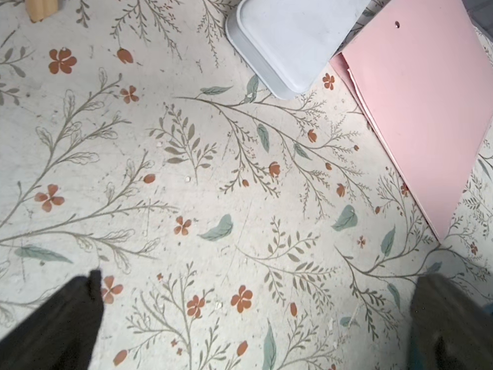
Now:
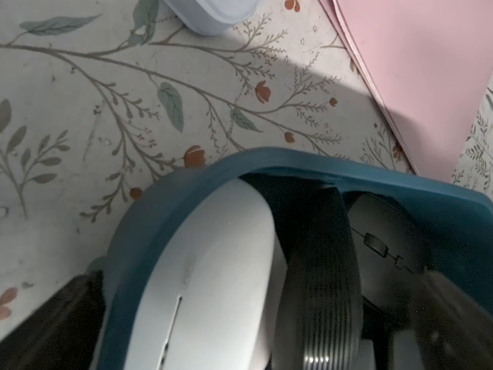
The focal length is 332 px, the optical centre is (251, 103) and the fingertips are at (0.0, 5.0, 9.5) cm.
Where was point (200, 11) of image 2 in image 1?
[283, 86]
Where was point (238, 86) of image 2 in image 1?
[298, 130]
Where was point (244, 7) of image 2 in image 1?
[305, 84]
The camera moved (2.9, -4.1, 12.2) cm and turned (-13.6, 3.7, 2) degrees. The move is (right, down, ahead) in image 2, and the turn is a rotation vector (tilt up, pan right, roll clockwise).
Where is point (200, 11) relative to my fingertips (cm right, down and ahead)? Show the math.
In image 1: (283, 86)
Lens distortion: small
Without the rotation = (283, 86) rotated by (13.6, -3.7, -2) degrees = (260, 4)
Disparity in x = 260 − 200 = 60 px
Pixels from centre = 260 − 251 = 9 px
Depth = (focal length × move right − pixels from centre × move ahead) / disparity = (332 × 2.9 − 9 × 12.2) / 60 = (962.8 − 109.8) / 60 = 853 / 60 = 14.2 cm
Right of the camera ≈ -2.2 cm
Down from the camera ≈ -3.7 cm
Offset = (right, down, depth) − fingertips = (-2.2, -3.7, 14.2) − (0.0, 5.0, 9.5) = (-2.2, -8.7, 4.7) cm
If I closed now, would that point be between the fingertips? no
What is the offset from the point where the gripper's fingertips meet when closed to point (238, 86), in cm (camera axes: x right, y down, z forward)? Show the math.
In image 1: (298, 130)
Lens distortion: small
Without the rotation = (298, 130) rotated by (13.6, -3.7, -2) degrees = (276, 49)
Disparity in x = 276 − 238 = 38 px
Pixels from centre = 276 − 251 = 25 px
Depth = (focal length × move right − pixels from centre × move ahead) / disparity = (332 × 2.9 − 25 × 12.2) / 38 = (962.8 − 305) / 38 = 657.8 / 38 = 17.3 cm
Right of the camera = (x − centre x) × depth / focal length = (238 − 251) × 17.3 / 332 = -0.7 cm
Down from the camera = (y − centre y) × depth / focal length = (86 − 103) × 17.3 / 332 = -0.9 cm
Offset = (right, down, depth) − fingertips = (-0.7, -0.9, 17.3) − (0.0, 5.0, 9.5) = (-0.7, -5.9, 7.8) cm
If I closed now, would that point be between the fingertips? no
